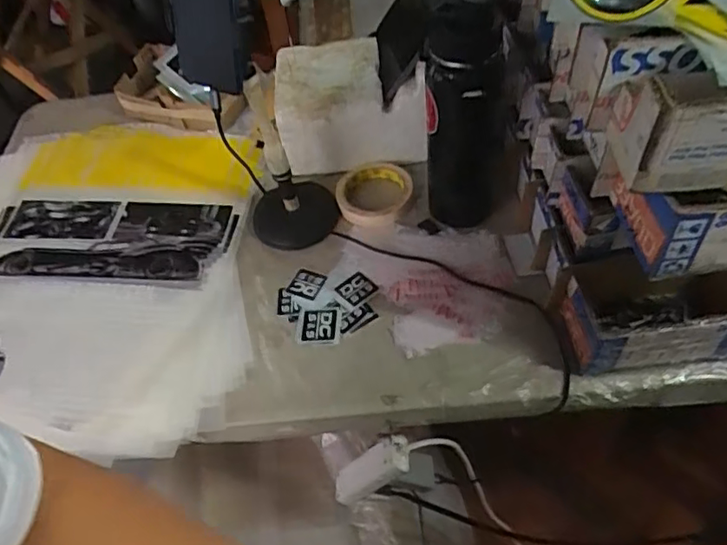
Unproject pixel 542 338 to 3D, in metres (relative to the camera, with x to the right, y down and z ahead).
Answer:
(0.187, 0.068, 0.628)

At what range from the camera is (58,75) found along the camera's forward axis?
240.2 centimetres

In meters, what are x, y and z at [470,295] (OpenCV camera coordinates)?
(0.122, 0.026, 0.683)

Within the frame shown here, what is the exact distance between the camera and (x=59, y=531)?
0.980 feet

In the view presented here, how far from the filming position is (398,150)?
0.785m

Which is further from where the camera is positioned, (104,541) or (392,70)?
(392,70)

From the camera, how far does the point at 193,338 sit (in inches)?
26.61

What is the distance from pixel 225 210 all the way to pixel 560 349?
0.459 metres

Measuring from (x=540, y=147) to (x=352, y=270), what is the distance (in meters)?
0.255

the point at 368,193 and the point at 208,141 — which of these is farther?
the point at 208,141

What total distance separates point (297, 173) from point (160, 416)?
375mm

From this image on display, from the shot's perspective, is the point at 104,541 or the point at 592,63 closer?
the point at 104,541

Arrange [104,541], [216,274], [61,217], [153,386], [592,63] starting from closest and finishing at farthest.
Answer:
[104,541] < [592,63] < [153,386] < [216,274] < [61,217]

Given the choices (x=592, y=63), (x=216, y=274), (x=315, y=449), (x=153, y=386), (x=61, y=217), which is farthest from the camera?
(x=315, y=449)

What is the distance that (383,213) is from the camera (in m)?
0.760

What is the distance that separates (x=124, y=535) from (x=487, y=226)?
21.26 inches

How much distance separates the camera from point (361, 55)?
2.644 feet

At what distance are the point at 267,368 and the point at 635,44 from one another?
0.455 m

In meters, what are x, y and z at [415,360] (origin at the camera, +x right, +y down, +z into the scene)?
(0.055, 0.093, 0.633)

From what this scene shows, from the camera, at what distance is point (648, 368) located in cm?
59.2

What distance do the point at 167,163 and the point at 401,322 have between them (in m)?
0.453

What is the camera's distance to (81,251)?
772 millimetres

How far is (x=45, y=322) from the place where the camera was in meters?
0.705
